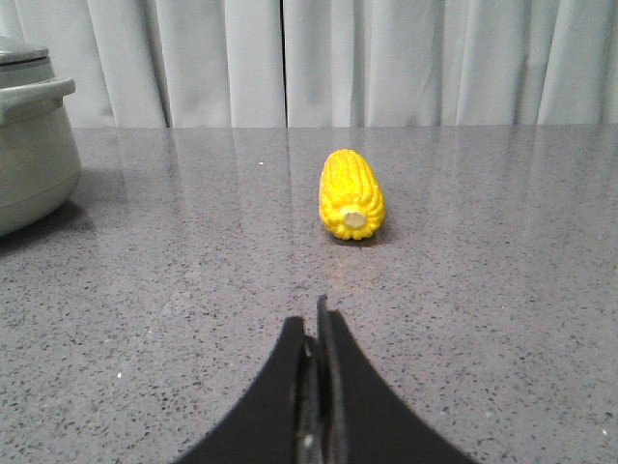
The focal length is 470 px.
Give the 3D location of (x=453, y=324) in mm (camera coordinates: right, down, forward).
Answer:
(86, 60, 277)

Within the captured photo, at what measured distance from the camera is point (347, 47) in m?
0.718

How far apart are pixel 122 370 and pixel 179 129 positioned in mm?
584

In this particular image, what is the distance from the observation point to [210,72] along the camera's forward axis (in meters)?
0.750

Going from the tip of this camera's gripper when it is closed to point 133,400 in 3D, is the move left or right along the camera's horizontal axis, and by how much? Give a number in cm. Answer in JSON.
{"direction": "left", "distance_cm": 8.6}

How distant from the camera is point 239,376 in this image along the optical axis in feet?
0.797

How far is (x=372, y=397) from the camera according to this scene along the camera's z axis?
77mm

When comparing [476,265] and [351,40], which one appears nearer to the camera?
[476,265]

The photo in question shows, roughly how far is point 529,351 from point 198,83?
647 mm

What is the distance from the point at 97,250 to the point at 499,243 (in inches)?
12.43

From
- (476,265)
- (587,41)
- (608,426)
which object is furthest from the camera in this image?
(587,41)

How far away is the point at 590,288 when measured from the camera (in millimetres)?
309

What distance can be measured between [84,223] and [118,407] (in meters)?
0.246

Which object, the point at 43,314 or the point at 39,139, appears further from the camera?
the point at 39,139

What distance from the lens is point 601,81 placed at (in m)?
0.712

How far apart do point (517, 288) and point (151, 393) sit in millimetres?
229

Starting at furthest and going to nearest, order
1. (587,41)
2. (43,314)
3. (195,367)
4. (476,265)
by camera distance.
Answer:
(587,41)
(476,265)
(43,314)
(195,367)

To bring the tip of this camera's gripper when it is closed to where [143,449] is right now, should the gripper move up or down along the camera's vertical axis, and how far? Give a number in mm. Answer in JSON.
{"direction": "down", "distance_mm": 65}

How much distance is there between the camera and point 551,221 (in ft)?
1.329

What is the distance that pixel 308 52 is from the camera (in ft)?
2.374

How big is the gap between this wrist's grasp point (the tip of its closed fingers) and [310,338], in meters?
0.017

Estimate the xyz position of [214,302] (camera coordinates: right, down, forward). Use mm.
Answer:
(-59, 52, 306)

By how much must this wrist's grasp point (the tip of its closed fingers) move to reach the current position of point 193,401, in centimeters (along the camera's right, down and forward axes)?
(-5.7, 5.4, 11.2)

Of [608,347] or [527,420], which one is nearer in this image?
[527,420]

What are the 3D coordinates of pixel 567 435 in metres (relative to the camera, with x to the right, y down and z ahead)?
(0.111, 0.091, 0.203)

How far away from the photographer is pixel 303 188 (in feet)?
1.651

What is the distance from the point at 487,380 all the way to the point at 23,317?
271 millimetres
